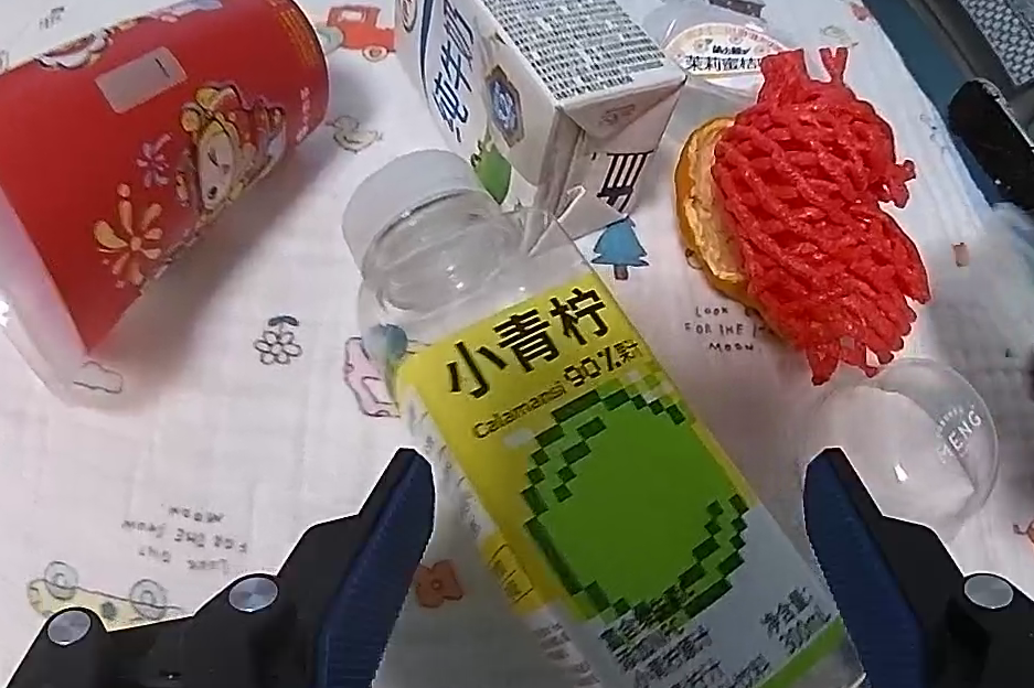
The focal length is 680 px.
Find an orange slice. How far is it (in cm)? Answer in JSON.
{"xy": [694, 211], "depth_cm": 20.4}
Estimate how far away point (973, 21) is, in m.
0.87
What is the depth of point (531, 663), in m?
0.14
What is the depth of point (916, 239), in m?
0.25
